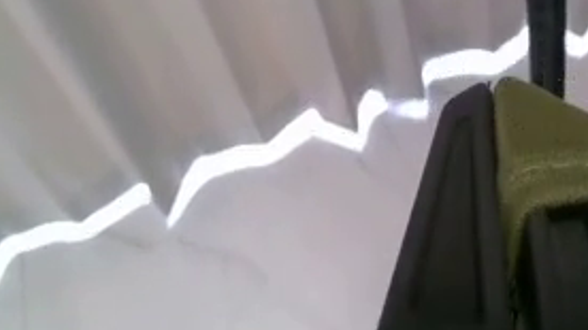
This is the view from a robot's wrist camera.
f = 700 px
How far from the camera would you say pixel 344,99 is?
1.44 m.
How far into the scene is pixel 431,7, counting from the camera?
1.41 m.
What's the distance from my viewpoint to pixel 469,62?
1.53 m.
depth from camera for pixel 297,226
1.39 m.
How distant is pixel 431,7 from pixel 56,120?
0.75 m.
Could you work out the distance between pixel 344,99 and pixel 33,233?
0.67 m.
How much is the distance from pixel 297,226 to pixel 469,62?
0.54 m.
